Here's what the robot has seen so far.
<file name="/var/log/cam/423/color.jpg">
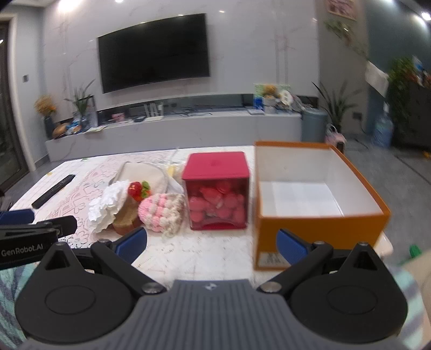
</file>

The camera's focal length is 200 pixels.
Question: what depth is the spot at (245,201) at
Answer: 38.5 cm

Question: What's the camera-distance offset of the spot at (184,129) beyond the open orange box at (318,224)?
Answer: 168.7 cm

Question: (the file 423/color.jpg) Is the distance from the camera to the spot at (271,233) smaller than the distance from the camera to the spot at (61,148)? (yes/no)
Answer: yes

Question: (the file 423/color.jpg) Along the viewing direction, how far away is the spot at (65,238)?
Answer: 39.3 cm

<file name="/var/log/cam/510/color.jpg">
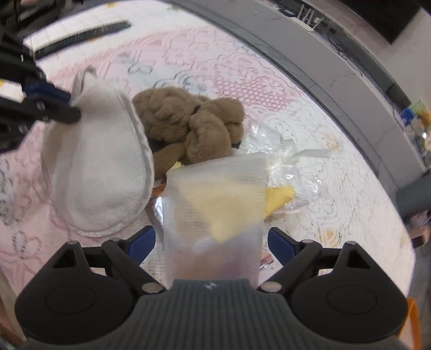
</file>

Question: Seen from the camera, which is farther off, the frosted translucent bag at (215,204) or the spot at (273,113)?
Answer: the spot at (273,113)

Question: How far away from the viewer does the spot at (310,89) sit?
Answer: 121.7 cm

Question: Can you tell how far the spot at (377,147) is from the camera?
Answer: 116.2 cm

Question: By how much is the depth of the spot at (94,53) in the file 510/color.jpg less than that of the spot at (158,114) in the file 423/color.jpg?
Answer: 177.1 cm

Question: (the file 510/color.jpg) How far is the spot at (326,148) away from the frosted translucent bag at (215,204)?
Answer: 28.7 cm

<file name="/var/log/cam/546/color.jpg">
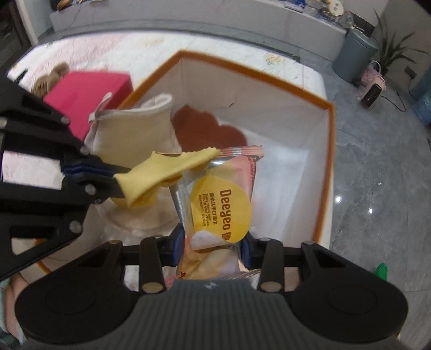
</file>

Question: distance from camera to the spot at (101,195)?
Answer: 12.5 cm

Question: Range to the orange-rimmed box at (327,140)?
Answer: 19.1 cm

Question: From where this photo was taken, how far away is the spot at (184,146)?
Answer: 27.0 cm

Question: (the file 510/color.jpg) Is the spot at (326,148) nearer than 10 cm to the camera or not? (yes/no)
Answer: no

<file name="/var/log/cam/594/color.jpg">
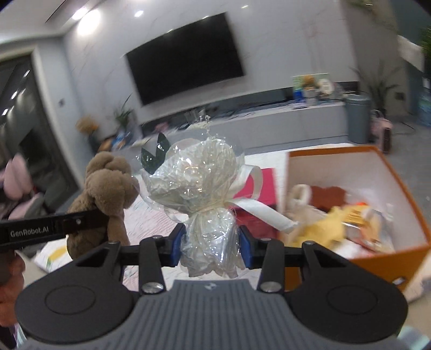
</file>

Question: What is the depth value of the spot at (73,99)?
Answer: 228.1 cm

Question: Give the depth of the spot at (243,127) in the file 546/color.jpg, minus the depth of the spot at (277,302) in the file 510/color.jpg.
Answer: 24.5 cm

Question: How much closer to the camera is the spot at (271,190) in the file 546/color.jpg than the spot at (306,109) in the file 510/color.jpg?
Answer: 8.5 cm

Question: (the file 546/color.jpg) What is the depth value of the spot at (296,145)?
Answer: 27.9 cm

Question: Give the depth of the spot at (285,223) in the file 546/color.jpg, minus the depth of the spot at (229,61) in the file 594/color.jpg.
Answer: -144.9 cm

